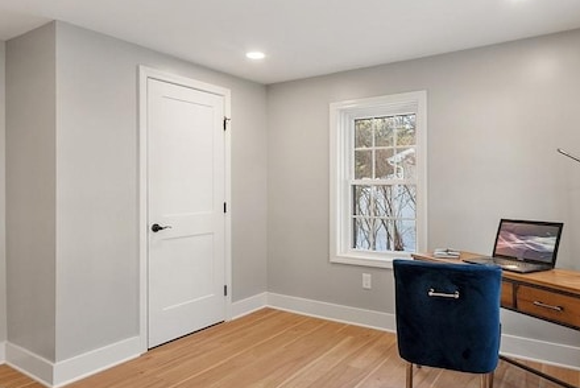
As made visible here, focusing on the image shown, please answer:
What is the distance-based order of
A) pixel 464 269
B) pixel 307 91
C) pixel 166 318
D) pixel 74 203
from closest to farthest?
1. pixel 464 269
2. pixel 74 203
3. pixel 166 318
4. pixel 307 91

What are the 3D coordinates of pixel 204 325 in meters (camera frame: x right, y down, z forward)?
(-0.74, 1.16, 3.77)

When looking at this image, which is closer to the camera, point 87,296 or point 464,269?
point 464,269

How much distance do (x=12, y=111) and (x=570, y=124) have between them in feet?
12.9

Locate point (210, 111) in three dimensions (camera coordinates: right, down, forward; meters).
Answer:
(-0.70, -0.74, 3.78)

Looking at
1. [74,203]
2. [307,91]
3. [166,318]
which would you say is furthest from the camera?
[307,91]

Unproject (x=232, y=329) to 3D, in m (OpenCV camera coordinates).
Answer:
(-0.49, 1.20, 3.76)

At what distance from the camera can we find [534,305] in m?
2.08

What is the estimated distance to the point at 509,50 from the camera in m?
2.89

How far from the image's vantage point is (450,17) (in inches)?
99.3

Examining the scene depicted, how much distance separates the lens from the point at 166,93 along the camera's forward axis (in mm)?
3416

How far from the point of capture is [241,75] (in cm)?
401

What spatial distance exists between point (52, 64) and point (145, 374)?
2.13 metres

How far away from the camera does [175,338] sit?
3518 mm

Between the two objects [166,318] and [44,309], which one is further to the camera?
[166,318]

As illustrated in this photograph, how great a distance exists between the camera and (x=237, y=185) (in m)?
4.07

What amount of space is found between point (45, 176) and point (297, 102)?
225cm

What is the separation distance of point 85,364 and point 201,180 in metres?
1.60

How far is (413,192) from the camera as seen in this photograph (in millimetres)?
3531

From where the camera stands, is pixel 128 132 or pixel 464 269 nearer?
pixel 464 269

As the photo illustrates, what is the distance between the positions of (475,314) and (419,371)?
1097mm

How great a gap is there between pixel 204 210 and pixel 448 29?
96.7 inches

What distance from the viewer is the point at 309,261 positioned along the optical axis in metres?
4.09
